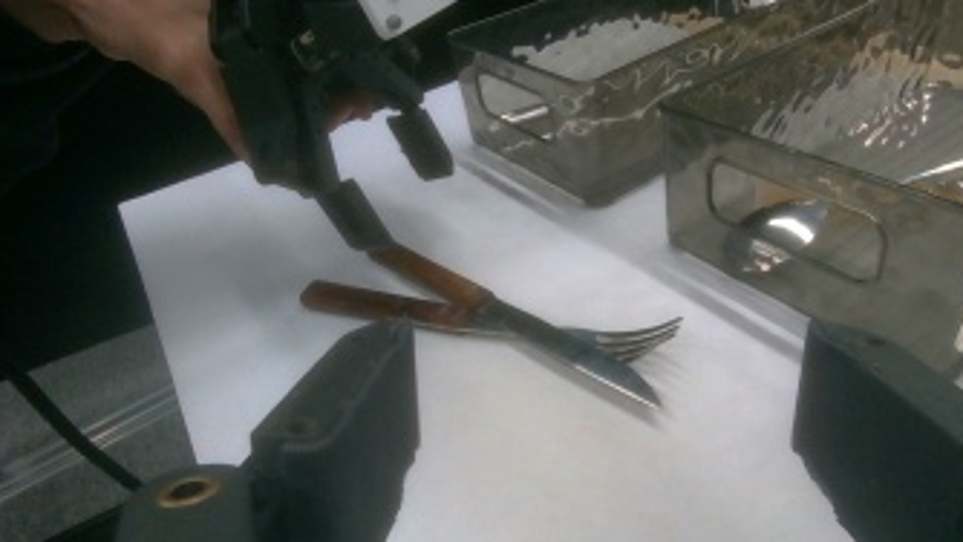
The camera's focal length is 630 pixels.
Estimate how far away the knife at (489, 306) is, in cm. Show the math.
True size ≈ 16.4 cm
Endpoints: (321, 193), (608, 386)
Apparent size = √((608 − 321)² + (386 − 193)²) = 346 px
Depth = focal length × true size / apparent size = 630 × 16.4 / 346 = 29.9 cm
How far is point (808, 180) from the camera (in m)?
0.235
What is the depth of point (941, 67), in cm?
41.8
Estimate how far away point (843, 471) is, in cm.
8.9
